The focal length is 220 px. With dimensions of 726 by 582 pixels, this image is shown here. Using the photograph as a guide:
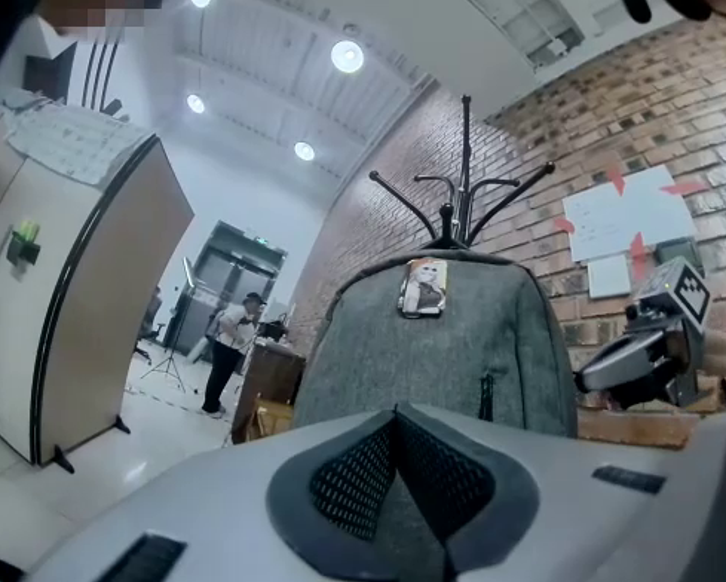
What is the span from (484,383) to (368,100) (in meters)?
4.865

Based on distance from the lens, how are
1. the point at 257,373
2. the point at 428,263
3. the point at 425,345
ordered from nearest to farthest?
the point at 425,345 < the point at 428,263 < the point at 257,373

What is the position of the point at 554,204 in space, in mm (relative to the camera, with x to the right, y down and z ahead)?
(544, -262, 491)

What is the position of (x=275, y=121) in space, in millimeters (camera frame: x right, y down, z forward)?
(-1897, -3526, 3983)

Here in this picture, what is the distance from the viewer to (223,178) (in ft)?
13.265

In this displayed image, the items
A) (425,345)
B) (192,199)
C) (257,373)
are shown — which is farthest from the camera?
(192,199)

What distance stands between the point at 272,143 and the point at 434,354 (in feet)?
19.246

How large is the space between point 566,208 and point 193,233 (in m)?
5.145

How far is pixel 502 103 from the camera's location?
2.741 feet

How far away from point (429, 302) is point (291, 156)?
5.621 m

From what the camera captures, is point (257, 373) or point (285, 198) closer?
point (257, 373)

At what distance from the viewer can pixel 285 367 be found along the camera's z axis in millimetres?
1732

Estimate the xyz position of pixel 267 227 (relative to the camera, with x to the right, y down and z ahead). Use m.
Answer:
(-1.923, -1.270, 4.352)

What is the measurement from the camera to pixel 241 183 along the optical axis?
4.194 m

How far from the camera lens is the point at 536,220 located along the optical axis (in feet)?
1.748

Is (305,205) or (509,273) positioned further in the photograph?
(305,205)

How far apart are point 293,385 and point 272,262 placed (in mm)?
3252

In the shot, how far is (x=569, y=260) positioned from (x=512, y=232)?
22.3 cm

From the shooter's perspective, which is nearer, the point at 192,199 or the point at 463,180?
the point at 463,180

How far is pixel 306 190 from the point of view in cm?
471.9

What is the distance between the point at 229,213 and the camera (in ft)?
13.423

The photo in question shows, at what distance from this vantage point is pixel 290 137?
169.86 inches

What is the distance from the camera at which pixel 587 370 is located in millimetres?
152
